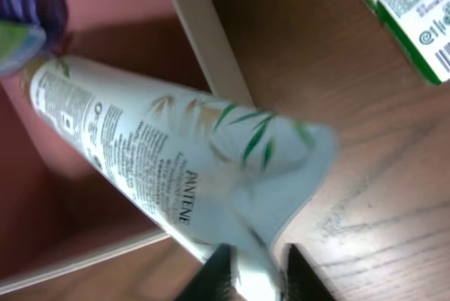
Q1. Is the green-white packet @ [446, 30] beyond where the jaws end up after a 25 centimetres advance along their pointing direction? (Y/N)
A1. N

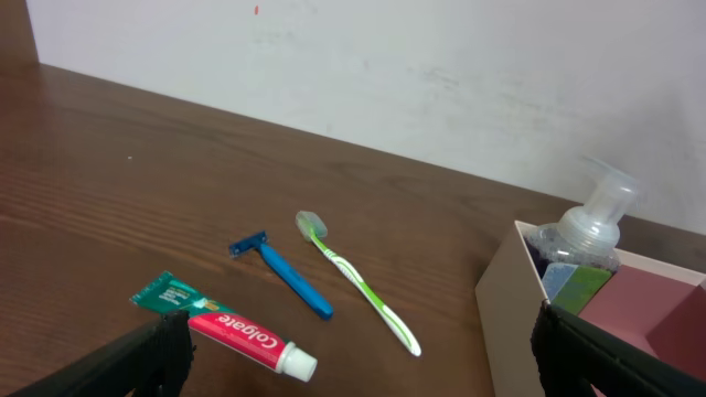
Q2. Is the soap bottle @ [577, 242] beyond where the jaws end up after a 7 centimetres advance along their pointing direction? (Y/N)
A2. Y

